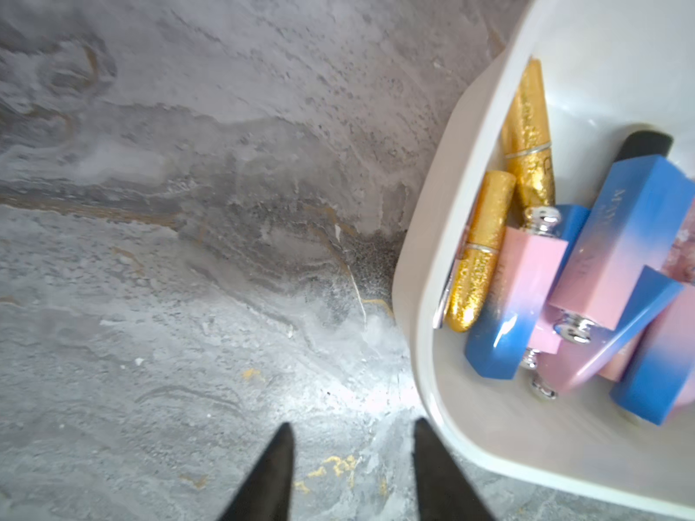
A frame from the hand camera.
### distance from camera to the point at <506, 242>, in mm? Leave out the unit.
144

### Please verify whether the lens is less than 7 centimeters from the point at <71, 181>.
No

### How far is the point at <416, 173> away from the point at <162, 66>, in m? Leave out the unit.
0.119

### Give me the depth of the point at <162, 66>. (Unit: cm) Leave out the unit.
12.5

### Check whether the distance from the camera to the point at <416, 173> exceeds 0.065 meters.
Yes

